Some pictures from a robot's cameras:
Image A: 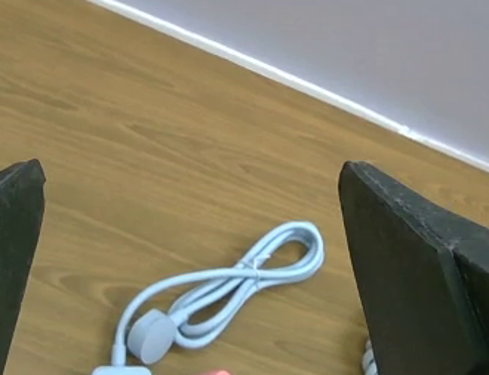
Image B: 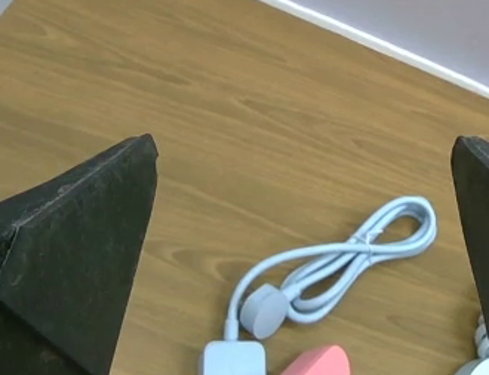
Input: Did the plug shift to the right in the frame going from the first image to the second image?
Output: Yes.
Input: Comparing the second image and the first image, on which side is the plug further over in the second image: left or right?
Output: Right.
